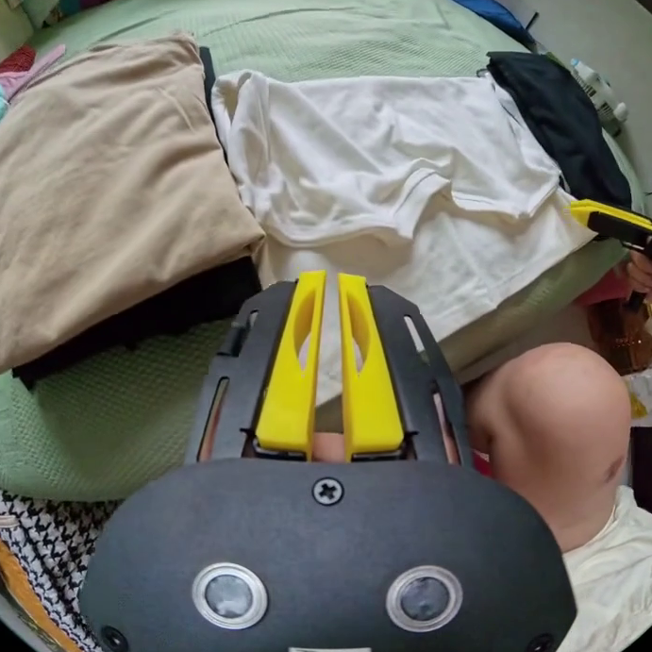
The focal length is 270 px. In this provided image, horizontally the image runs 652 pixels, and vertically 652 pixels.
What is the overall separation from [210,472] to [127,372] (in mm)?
233

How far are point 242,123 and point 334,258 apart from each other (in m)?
0.163

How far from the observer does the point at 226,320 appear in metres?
0.242

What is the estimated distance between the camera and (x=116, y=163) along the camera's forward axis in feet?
0.508

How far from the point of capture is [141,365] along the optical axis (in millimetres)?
220

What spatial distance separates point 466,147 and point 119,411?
0.537 m

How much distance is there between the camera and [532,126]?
0.985ft

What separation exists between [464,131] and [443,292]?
0.280 metres

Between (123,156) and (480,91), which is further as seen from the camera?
(480,91)

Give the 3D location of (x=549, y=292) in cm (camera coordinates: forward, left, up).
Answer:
(30.5, -32.8, 3.7)

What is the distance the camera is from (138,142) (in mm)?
162

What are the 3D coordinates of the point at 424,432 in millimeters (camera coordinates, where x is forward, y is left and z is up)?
(67, -26, -30)

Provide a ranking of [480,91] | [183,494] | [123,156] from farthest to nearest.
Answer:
[480,91] → [123,156] → [183,494]

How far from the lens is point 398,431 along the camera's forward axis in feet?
0.225

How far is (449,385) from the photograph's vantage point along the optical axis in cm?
7.9

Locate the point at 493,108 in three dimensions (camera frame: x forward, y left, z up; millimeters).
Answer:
(325, -317, 397)

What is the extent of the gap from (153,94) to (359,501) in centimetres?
34.4

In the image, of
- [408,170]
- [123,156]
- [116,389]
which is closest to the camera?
[123,156]

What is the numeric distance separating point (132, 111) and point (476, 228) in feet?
1.312

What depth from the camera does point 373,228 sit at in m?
0.243

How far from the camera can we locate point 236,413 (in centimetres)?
7.1

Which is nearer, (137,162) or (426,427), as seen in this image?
(426,427)

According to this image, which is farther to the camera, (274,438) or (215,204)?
(215,204)
